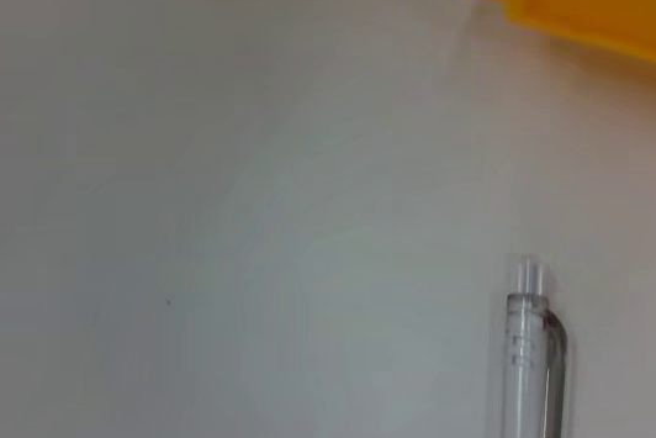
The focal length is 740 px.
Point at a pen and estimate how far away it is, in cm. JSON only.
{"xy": [532, 395], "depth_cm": 20.3}
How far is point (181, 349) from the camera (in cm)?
21.8
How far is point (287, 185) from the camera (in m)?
0.224
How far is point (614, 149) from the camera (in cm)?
21.5
